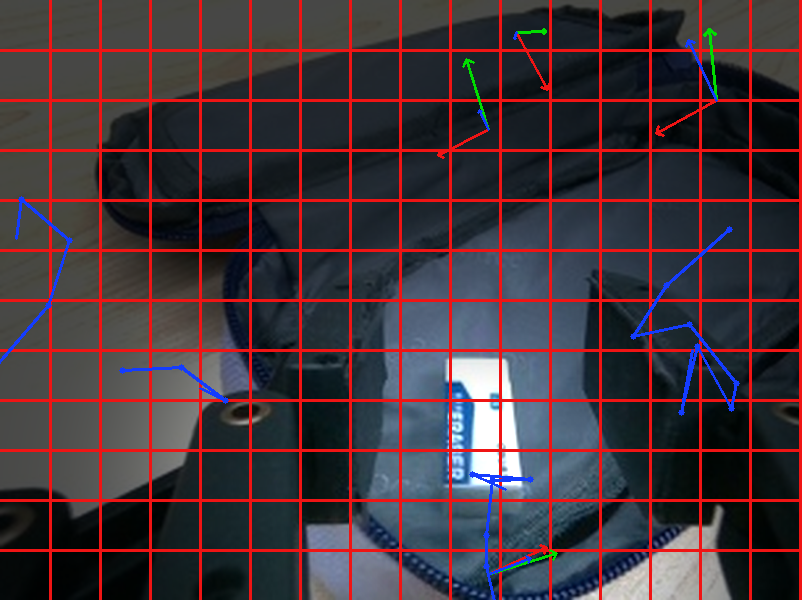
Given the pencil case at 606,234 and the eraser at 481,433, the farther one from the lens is the pencil case.
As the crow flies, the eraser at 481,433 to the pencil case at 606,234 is 10 centimeters.
